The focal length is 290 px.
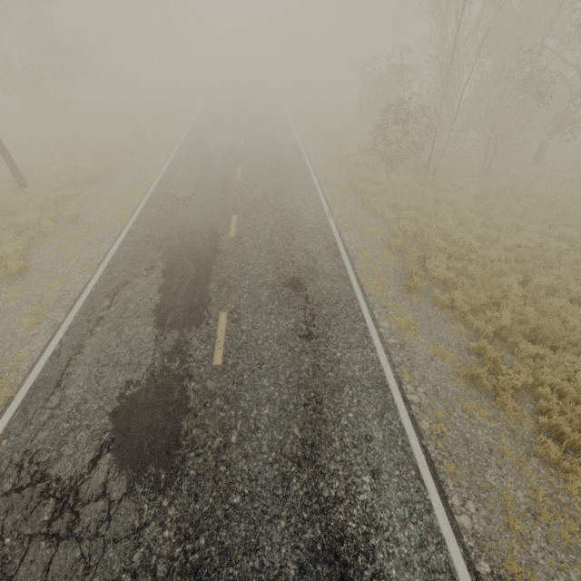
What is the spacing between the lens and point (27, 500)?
4281mm

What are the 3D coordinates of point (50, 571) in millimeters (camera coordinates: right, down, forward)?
(-3082, 3606, 3729)

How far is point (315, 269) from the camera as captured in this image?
871 cm

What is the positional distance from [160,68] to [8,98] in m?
17.5

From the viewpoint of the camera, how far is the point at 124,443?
4.87 m

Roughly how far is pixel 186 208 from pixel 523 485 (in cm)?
1192

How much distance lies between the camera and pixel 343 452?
195 inches

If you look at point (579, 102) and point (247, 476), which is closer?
point (247, 476)

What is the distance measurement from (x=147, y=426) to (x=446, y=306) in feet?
25.0

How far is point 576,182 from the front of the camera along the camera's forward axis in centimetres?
1461

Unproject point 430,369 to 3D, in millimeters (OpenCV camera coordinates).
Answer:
(3159, 1789, 6543)

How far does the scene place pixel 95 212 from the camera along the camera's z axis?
10984 millimetres

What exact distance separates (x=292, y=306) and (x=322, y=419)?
9.65 ft

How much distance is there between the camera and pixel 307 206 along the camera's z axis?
11766 mm

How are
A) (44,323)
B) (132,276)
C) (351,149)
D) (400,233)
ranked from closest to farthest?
(44,323)
(132,276)
(400,233)
(351,149)

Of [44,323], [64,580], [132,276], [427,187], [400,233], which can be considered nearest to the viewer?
[64,580]

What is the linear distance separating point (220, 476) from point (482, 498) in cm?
428

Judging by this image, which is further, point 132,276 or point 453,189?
point 453,189

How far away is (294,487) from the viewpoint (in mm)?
4523

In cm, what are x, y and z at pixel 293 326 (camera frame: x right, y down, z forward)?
(8, 86, 696)

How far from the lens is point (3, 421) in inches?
203

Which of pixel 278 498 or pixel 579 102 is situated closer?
pixel 278 498

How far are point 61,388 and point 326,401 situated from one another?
5.12 m
